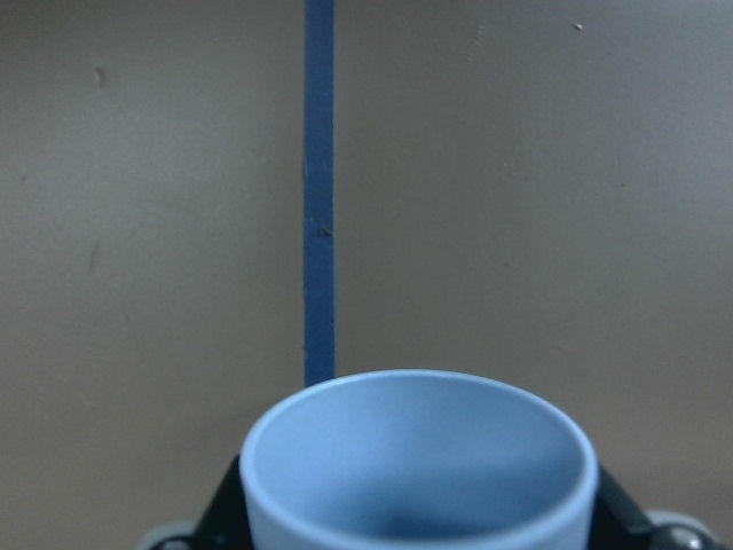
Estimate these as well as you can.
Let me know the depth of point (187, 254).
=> 17.7 centimetres
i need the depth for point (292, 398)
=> 15.1 centimetres
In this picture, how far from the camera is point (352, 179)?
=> 18.3 centimetres
